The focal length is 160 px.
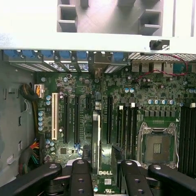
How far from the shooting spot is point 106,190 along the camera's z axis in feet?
1.027

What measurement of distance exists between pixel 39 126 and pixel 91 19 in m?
0.231

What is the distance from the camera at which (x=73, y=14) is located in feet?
0.944

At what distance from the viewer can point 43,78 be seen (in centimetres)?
29.9

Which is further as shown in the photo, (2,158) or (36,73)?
(36,73)

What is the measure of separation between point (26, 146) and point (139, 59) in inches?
9.47

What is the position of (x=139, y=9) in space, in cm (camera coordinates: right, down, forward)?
(8.1, -17.6, 31.9)

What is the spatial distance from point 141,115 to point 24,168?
8.62 inches

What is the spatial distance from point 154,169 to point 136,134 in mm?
219

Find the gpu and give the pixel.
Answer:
(96, 136)

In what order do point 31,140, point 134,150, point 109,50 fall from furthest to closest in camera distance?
point 134,150, point 31,140, point 109,50

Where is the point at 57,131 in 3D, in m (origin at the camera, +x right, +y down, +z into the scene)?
(-0.075, 0.062, 0.296)

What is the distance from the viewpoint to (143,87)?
302 millimetres

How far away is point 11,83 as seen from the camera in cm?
21.4

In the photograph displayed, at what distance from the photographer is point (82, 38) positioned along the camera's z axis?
0.152 meters

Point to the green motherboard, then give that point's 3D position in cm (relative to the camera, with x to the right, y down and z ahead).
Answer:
[86, 88], at (-2.1, -1.9, 30.4)

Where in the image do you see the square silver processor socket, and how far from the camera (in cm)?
(157,147), 31.4 cm

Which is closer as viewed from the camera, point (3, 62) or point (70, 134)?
point (3, 62)

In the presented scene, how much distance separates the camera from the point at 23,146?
0.256 meters

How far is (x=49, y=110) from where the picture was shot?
0.984ft
